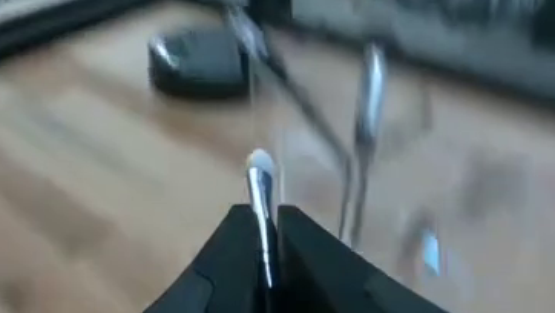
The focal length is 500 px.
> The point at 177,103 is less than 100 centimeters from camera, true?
Yep
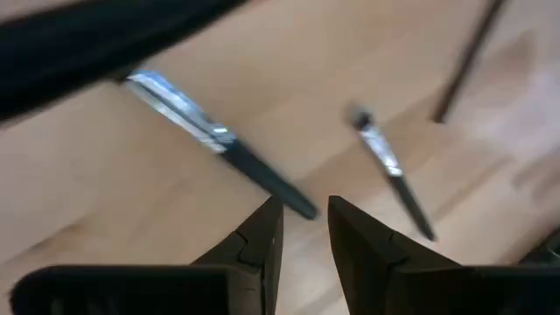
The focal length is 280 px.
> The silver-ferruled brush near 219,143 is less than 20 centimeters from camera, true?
Yep
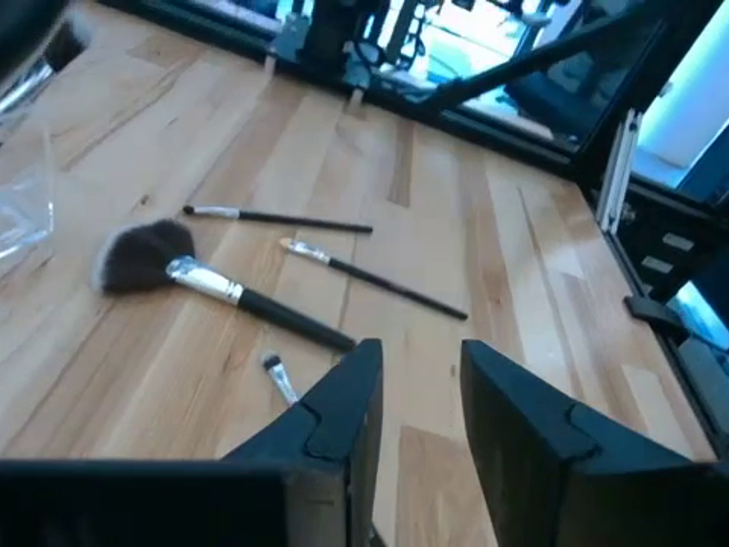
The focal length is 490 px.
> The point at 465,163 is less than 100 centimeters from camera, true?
Yep
